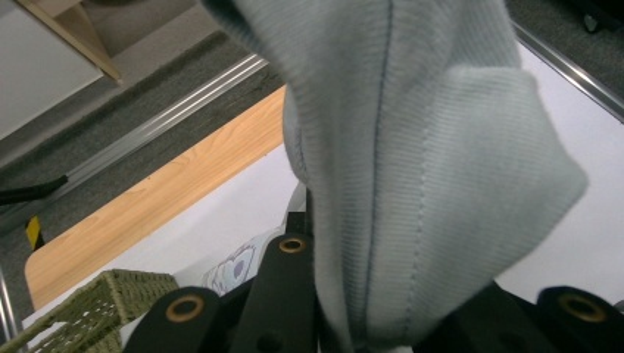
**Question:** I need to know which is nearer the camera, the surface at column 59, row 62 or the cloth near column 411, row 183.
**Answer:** cloth near column 411, row 183

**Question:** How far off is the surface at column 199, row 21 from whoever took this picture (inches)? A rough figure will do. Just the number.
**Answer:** 53

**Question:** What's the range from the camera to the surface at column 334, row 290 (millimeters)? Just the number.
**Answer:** 62

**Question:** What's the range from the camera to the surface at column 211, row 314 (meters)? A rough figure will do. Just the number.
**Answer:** 0.06

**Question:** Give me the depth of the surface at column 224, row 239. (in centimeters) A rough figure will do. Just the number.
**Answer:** 43

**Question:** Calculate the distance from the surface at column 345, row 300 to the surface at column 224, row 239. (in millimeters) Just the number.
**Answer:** 393

